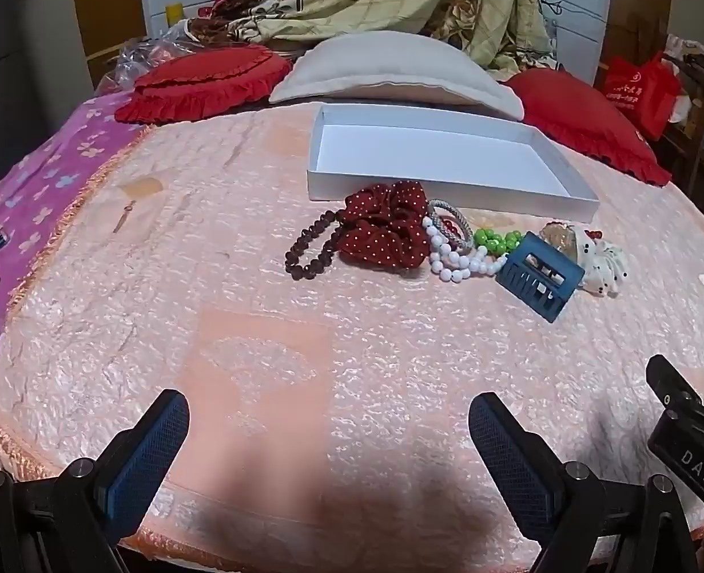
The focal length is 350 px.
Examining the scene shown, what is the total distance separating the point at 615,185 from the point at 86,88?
6.060 feet

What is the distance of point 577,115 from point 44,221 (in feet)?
2.903

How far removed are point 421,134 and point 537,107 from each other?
0.967ft

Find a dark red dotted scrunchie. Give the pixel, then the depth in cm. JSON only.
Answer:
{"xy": [382, 226], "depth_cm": 27.4}

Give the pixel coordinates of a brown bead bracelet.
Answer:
(308, 252)

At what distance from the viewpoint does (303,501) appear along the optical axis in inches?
6.33

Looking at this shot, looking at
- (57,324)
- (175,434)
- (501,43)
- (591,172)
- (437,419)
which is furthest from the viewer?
(501,43)

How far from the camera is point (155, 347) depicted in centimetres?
21.9

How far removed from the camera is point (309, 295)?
0.849 ft

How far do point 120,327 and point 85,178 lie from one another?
1.139 feet

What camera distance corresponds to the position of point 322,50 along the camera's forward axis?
534mm

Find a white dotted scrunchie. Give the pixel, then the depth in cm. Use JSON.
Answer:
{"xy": [603, 266], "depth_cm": 26.4}

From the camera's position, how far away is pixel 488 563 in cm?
13.6

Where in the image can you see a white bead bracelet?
(454,260)

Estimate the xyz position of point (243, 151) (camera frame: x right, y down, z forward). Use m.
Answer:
(-0.136, -0.174, 0.415)

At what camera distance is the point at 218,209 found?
329mm

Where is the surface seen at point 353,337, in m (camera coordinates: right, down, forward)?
(0.001, 0.034, 0.235)

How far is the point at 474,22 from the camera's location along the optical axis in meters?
0.825

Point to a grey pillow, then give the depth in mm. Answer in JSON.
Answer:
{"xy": [397, 71], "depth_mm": 494}

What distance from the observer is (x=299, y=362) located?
220 mm

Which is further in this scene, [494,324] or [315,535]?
[494,324]

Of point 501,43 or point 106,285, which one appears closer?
point 106,285

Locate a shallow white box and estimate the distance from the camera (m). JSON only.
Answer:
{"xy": [448, 154], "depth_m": 0.421}
